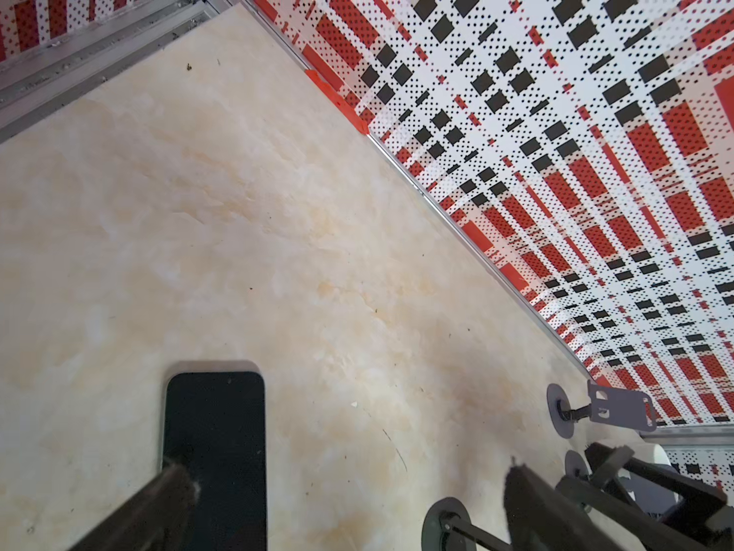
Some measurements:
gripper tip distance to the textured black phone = 0.18 meters
